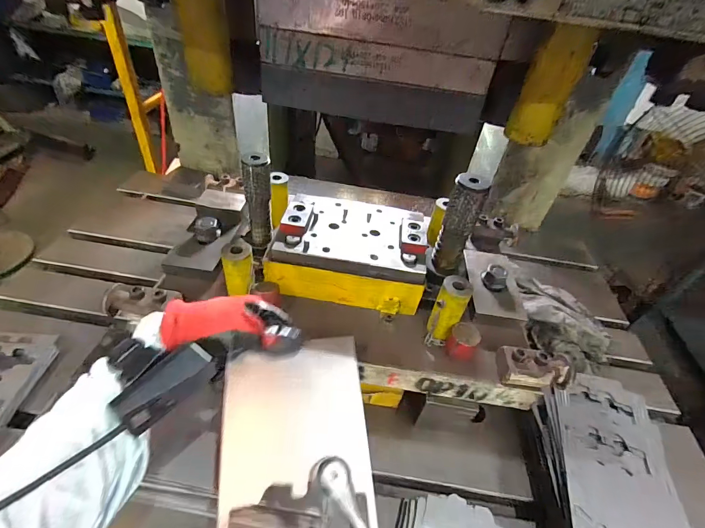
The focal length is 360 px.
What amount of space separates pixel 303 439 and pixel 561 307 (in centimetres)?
60.9

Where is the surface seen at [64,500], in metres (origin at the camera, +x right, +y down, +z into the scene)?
(-0.187, 0.153, 0.234)

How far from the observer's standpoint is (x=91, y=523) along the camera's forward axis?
25.4 centimetres

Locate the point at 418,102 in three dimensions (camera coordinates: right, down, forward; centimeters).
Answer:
(6.6, -16.1, 35.9)

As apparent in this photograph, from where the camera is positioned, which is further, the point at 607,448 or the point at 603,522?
the point at 607,448

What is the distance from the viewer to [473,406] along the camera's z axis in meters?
0.50

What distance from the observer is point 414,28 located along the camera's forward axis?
1.036 ft

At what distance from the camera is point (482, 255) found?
641 millimetres

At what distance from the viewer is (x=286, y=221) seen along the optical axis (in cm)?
54.4

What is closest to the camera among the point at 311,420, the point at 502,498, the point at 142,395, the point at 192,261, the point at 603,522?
the point at 142,395

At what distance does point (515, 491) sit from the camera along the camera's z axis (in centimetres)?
50.5

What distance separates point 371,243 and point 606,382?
449mm

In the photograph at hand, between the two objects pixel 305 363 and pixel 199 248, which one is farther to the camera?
pixel 199 248

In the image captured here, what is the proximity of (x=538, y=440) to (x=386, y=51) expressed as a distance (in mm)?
550

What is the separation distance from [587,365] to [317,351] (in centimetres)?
56.5

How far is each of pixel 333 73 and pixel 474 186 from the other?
0.24m

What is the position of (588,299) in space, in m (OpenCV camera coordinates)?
(0.596, 0.088, 0.910)

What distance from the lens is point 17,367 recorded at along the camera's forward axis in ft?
1.76

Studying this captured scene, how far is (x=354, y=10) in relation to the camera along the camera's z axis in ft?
1.02

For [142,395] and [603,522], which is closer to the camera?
[142,395]

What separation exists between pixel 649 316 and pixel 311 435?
2.67m

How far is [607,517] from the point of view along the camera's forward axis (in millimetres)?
444

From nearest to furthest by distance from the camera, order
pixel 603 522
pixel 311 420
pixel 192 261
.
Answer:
pixel 311 420 < pixel 603 522 < pixel 192 261
